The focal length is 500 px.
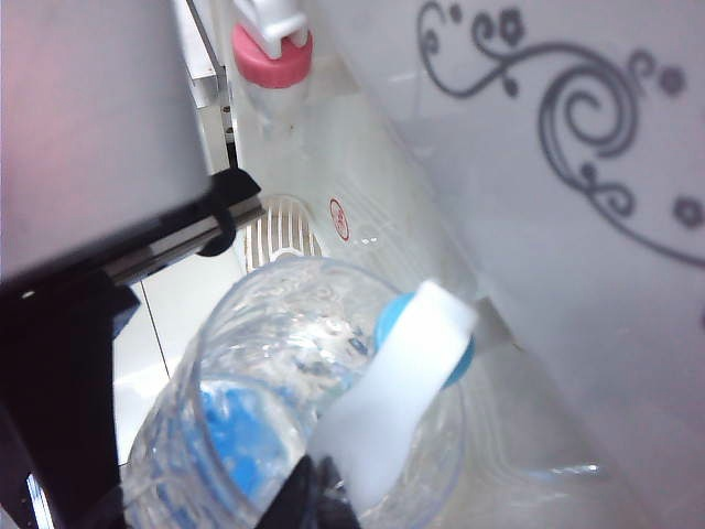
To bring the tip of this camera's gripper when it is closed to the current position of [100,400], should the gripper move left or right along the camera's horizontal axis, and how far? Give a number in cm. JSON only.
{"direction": "left", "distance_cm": 4.4}

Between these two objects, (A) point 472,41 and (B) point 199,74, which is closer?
(A) point 472,41

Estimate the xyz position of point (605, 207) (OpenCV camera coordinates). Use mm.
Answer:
(29, -7, 60)

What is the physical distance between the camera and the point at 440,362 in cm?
10.0

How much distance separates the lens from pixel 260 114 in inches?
6.93

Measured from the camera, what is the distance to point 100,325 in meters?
0.102

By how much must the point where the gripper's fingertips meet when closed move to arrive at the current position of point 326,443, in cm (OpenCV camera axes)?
(0.3, -0.3, 0.0)

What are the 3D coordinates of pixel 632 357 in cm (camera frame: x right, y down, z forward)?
(3.5, 1.2, 6.4)

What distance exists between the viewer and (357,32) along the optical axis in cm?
9.9

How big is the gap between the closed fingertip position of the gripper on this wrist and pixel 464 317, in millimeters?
41

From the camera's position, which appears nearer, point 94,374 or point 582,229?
point 582,229

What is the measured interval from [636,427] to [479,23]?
58mm

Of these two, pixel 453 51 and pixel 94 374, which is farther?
pixel 94 374

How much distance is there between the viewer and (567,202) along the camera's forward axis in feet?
0.212

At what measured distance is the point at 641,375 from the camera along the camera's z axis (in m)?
0.064

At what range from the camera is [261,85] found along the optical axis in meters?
0.160

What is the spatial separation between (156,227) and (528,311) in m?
0.094

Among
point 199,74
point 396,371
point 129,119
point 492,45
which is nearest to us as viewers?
point 129,119

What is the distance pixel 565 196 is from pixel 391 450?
0.057 m

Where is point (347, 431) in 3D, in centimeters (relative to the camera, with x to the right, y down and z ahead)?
(-0.2, 3.2, 9.5)

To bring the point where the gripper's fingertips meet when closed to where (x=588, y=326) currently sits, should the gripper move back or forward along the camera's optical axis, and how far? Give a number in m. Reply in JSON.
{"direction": "back", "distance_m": 0.026}

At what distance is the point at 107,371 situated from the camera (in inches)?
4.07

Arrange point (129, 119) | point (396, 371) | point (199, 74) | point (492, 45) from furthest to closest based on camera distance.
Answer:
point (199, 74) → point (396, 371) → point (492, 45) → point (129, 119)

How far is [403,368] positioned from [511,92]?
0.179 feet

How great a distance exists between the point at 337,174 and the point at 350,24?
0.188m

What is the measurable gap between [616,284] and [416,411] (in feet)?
0.155

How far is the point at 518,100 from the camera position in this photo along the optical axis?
6.6 cm
